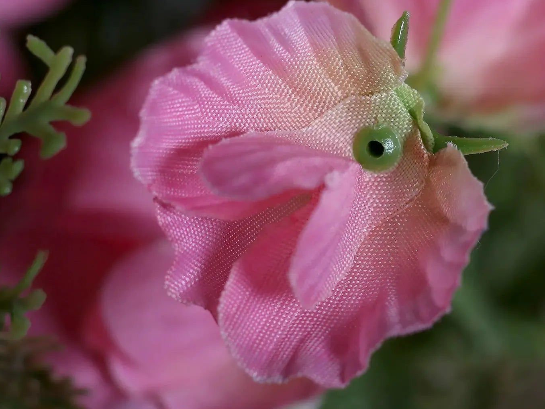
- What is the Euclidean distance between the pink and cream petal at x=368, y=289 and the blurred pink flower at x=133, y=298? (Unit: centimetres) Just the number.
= 3.8
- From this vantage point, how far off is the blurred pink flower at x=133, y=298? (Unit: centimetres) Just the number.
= 15.0
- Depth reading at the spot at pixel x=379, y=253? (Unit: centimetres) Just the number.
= 12.5
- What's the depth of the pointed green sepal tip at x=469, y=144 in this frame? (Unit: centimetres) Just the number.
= 12.4
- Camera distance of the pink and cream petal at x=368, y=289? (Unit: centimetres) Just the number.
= 12.4
